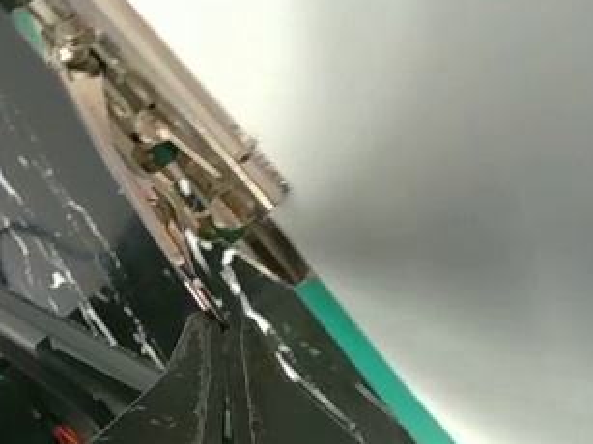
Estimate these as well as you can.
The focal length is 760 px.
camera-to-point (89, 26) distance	139 millimetres
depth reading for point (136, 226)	199 millimetres
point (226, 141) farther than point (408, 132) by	27 millimetres
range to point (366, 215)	121 millimetres
